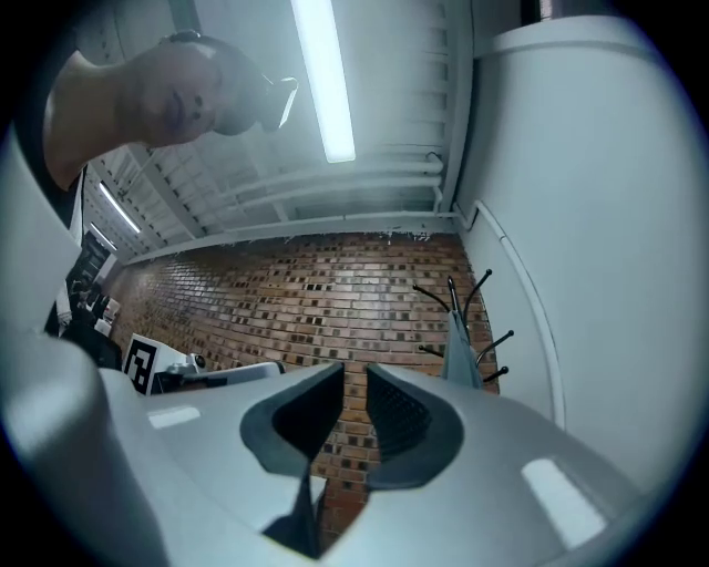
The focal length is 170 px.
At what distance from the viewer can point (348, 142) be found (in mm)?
836

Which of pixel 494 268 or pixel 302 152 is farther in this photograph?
pixel 302 152

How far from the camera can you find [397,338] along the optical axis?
882 millimetres

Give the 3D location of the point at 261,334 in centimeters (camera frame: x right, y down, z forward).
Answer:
(-61.1, 34.3, 98.4)

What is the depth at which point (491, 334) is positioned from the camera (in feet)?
2.625

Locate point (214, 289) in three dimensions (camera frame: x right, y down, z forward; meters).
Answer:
(-1.303, 0.066, 1.278)

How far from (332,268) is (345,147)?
2.662 ft

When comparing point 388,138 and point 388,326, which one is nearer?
point 388,326

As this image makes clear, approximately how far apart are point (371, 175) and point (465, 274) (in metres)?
1.039

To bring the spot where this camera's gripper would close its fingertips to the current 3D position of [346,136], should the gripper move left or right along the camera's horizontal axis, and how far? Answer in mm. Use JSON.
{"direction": "left", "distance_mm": 51}

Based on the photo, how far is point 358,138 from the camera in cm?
114.2

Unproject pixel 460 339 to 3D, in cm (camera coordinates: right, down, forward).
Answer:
(22.5, 12.3, 31.9)

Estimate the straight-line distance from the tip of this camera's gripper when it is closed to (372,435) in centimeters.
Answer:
84.7

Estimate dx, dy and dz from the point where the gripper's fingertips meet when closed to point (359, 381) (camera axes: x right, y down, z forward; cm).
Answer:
(2.5, 45.0, 67.3)

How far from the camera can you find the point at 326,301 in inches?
42.09

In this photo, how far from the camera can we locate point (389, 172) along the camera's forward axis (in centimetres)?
117.7

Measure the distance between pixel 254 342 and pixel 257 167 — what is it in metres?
1.434

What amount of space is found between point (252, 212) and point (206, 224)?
1104 millimetres

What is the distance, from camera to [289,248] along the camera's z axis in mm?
1420

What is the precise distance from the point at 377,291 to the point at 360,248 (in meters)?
0.414

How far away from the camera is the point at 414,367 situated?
30.83 inches

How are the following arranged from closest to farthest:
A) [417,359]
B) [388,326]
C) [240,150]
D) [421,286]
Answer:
[417,359] → [388,326] → [421,286] → [240,150]

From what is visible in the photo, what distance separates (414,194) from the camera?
150.3 centimetres

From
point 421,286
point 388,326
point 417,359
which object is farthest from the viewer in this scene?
point 421,286

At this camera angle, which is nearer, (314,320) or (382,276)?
(314,320)

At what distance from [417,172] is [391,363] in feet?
4.534

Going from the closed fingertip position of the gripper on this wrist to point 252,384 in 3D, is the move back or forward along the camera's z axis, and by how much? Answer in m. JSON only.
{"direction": "back", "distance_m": 0.043}
